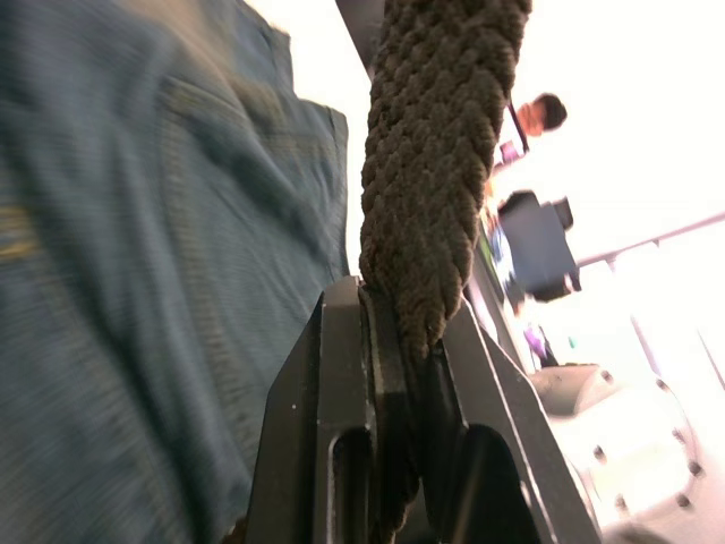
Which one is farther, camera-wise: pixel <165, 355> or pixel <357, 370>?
pixel <165, 355>

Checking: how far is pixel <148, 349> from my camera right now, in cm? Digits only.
18.7

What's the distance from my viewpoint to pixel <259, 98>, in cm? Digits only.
31.5

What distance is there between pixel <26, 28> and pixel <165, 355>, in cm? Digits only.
14.3

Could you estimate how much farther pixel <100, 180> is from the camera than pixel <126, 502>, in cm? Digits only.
3.4

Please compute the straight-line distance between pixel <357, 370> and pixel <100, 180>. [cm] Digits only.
18.1

